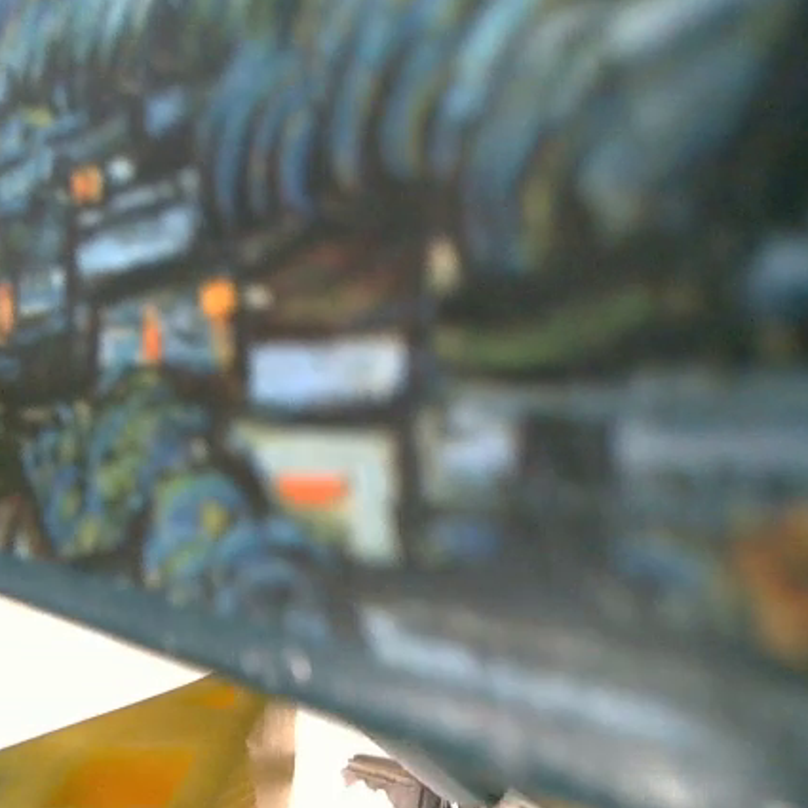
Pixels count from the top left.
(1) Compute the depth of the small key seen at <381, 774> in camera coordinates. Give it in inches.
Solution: 4.8 in
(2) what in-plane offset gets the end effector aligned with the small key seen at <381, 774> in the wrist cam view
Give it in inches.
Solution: Left: 0.3 in / down: 1.3 in
